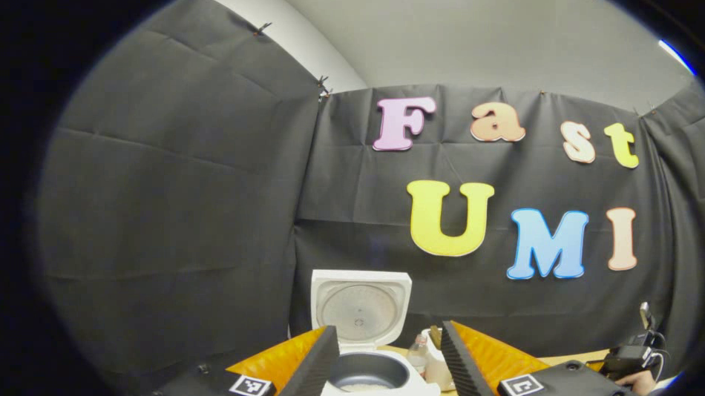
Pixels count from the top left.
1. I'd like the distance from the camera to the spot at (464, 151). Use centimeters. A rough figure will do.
96
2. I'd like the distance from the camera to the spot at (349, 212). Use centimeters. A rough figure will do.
108
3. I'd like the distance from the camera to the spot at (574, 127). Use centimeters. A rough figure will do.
71
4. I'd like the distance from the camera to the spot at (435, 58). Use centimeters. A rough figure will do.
231
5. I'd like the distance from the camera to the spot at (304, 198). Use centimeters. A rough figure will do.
117
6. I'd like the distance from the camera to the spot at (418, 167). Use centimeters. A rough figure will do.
103
